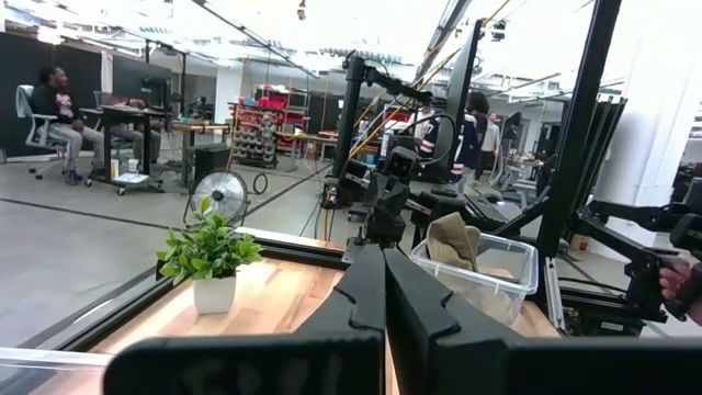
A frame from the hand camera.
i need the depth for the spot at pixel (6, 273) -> 2.01m.
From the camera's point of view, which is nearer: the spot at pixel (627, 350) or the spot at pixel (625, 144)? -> The spot at pixel (627, 350).
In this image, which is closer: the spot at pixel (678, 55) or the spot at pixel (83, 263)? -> The spot at pixel (83, 263).
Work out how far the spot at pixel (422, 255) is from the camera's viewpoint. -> 0.61m.
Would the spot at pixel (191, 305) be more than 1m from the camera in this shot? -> Nope.
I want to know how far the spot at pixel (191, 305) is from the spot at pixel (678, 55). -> 3.97m.
